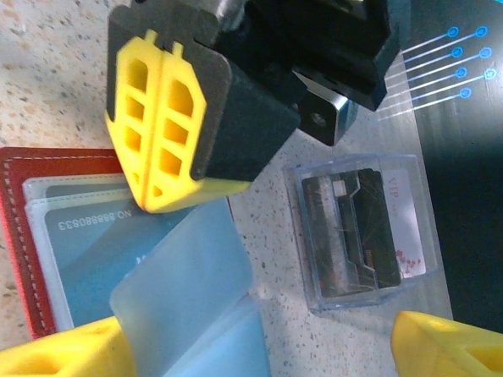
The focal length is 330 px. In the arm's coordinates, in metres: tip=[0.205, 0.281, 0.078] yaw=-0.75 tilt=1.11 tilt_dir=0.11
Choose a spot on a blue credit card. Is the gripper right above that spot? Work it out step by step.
Blue credit card: pixel (94, 254)
Going straight down, the gripper lands at: (134, 322)
Error right in the picture ≈ -0.025 m
Error up in the picture ≈ 0.024 m
Picture right, in the arm's axes = (cos(yaw), sin(yaw)) = (cos(-0.75), sin(-0.75)) = (0.732, -0.682)
Picture up, in the arm's axes = (-sin(yaw), cos(yaw)) = (0.682, 0.732)
Move = error right × picture right + error up × picture up = -0.025 × (0.732, -0.682) + 0.024 × (0.682, 0.732) = (-0.002, 0.035) m
Goal = tip + move = (0.205, 0.281) + (-0.002, 0.035) = (0.203, 0.316) m
Length of the move = √((-0.002)² + 0.035²) = 0.035 m
Lined up (within 0.02 m)? 0.035 ≥ 0.02, so no
